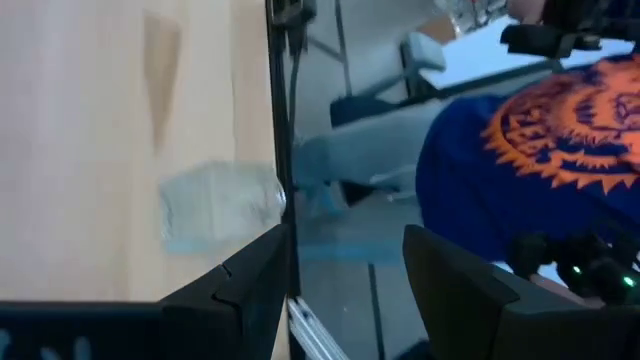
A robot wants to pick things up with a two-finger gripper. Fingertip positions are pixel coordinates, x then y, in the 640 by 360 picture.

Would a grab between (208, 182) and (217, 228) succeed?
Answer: No

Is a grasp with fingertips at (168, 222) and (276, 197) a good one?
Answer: Yes

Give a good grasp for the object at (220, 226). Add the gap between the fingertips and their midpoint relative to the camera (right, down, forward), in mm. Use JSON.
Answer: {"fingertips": [[169, 166], [274, 230]], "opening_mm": 88, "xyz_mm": [-62, 13, 214]}

